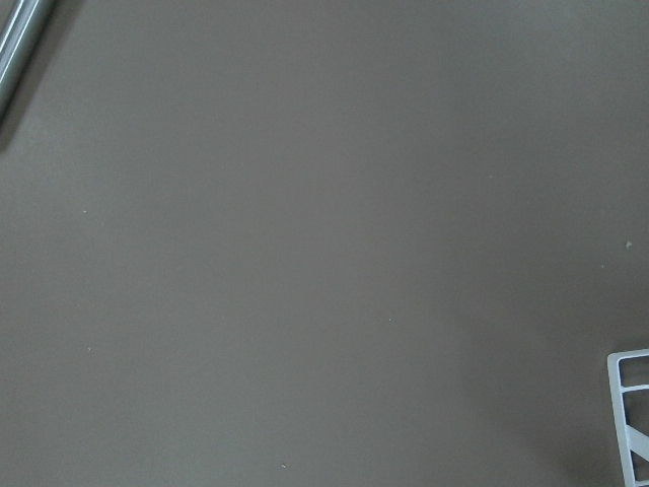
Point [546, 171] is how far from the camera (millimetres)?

397

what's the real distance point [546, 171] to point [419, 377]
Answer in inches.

8.0

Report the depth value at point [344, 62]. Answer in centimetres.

40.1

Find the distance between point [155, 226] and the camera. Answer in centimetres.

39.9

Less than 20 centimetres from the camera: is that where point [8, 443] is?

no

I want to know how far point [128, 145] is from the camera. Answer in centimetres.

40.2

